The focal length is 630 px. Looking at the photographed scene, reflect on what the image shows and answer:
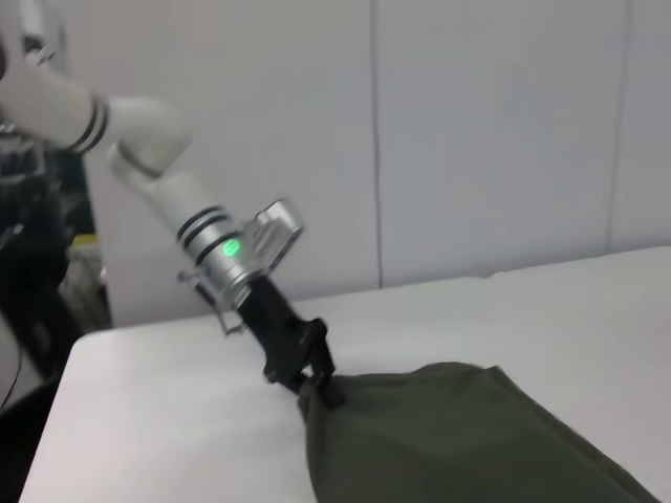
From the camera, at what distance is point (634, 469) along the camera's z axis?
1.676ft

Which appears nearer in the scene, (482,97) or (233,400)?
(233,400)

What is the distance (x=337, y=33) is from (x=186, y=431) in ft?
1.798

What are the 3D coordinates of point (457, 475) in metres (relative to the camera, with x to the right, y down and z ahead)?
(0.094, 0.180, 0.518)

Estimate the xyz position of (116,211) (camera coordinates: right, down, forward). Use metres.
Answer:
(-0.318, -0.060, 0.903)

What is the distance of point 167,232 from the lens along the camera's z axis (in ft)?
3.036

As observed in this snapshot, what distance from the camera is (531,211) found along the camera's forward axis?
1.009 meters

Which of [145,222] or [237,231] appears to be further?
[145,222]

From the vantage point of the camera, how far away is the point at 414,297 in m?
0.931

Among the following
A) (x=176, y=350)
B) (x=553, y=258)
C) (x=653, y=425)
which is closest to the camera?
(x=653, y=425)

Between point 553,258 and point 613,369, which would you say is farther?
point 553,258

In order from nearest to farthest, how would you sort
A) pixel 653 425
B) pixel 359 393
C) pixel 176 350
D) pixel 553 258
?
pixel 653 425 < pixel 359 393 < pixel 176 350 < pixel 553 258

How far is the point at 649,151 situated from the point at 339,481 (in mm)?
767

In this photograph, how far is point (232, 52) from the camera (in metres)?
0.850

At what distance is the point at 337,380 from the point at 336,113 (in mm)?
400

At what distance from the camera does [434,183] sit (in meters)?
0.966

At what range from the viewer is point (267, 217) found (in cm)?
64.6

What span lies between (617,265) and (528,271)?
133 millimetres

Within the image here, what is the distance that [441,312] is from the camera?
2.841 ft

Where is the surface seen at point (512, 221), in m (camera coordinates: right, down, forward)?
(0.270, -0.050, 1.009)

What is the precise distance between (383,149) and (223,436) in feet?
1.598

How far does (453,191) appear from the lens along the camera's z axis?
976 millimetres

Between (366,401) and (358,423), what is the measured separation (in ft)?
0.137
